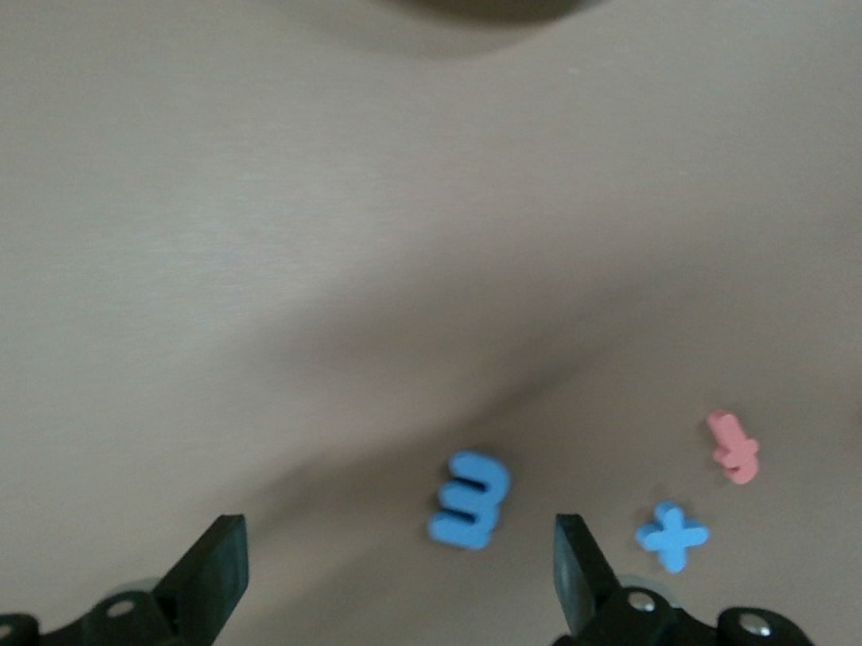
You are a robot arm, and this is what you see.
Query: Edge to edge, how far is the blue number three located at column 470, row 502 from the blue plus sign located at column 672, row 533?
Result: 6cm
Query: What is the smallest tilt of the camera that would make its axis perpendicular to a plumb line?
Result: 82°
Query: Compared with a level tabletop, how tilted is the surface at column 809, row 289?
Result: 0°
